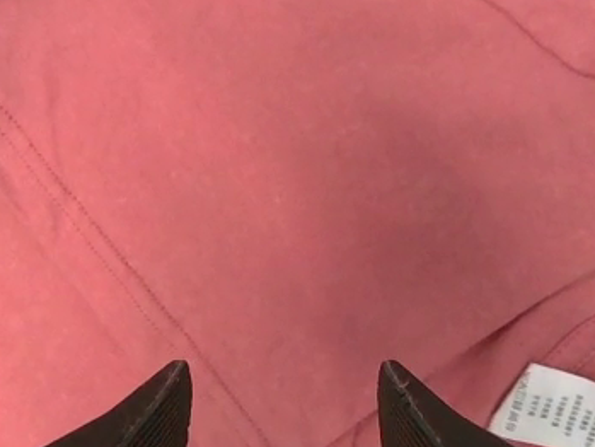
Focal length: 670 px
the white label at pixel x=558, y=415 depth from viewpoint: 0.21 meters.
pixel x=531, y=121 depth from viewpoint: 0.21 meters.
pixel x=367, y=104 depth from viewpoint: 0.22 meters.
pixel x=396, y=174 depth from viewpoint: 0.22 meters.
pixel x=65, y=222 depth from viewpoint: 0.23 meters.
pixel x=77, y=325 depth from viewpoint: 0.24 meters.
